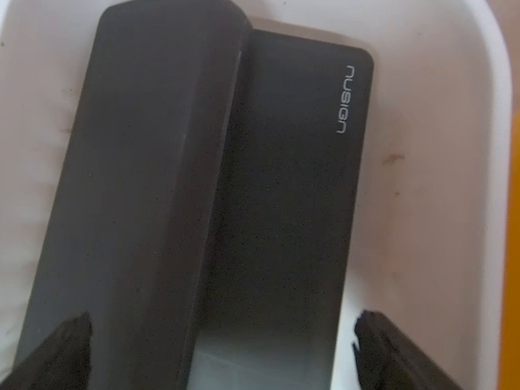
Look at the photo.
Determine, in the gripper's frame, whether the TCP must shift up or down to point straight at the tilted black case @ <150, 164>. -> Up
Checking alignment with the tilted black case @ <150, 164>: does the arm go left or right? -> Left
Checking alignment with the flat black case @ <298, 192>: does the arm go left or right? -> Right
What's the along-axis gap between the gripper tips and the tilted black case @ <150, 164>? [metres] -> ~0.038 metres
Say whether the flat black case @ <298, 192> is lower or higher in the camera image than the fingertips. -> Higher
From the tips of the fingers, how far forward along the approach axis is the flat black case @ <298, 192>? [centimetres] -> ~5.1 centimetres
